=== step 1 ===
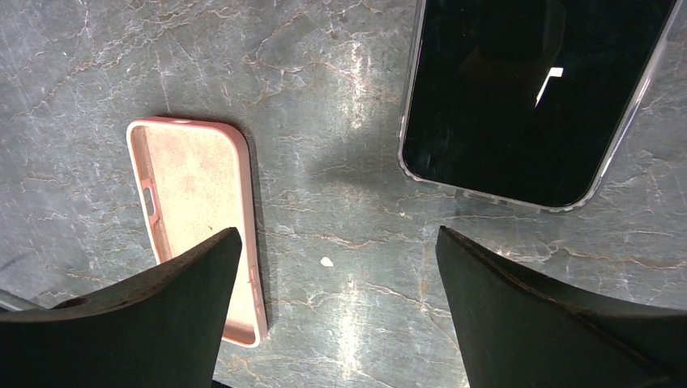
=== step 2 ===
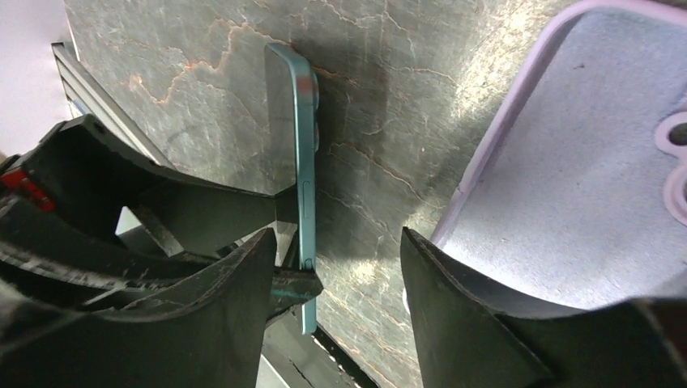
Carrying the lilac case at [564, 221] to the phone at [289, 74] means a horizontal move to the left in the frame.
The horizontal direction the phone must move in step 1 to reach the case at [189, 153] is left.
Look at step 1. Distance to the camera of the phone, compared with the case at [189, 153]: closer.
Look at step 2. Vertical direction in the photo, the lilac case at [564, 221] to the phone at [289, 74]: up.
